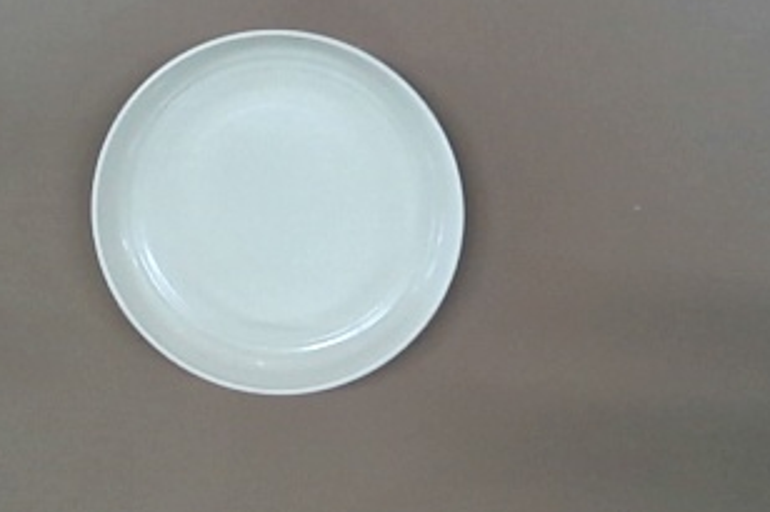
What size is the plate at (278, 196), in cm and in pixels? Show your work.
True span ≈ 19.9 cm
Edge pixels: (93, 212), (463, 212)
Apparent span = 463 − 93 = 370 px
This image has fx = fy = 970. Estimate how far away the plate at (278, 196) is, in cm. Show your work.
Distance = focal length × true span ÷ apparent span = 970 × 19.9 ÷ 370 = 52.2 cm
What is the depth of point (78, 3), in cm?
52.8
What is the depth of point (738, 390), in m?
0.548
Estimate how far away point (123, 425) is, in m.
0.569
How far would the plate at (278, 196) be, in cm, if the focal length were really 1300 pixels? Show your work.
Distance = focal length × true span ÷ apparent span = 1300 × 19.9 ÷ 370 = 69.9 cm
